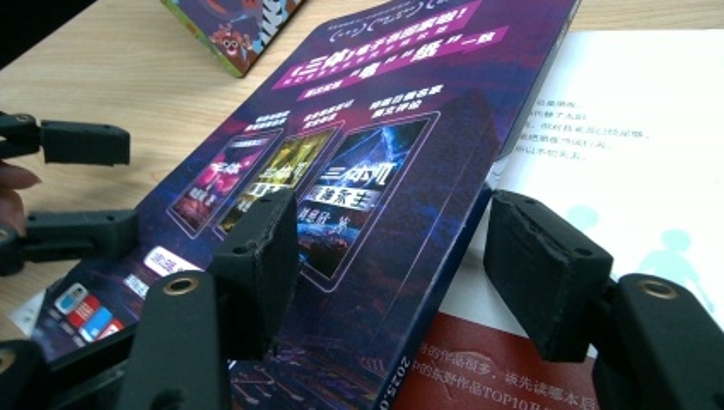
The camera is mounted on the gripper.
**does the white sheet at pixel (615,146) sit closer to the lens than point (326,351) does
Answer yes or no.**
no

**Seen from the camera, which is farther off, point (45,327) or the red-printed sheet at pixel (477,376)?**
That would be point (45,327).

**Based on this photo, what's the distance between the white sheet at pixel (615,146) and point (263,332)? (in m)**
The distance is about 0.122 m.

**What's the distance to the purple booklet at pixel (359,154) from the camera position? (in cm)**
Looks like 13.6 cm.

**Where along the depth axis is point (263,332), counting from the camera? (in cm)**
Looks like 7.5 cm.

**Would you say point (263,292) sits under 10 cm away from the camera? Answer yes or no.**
yes

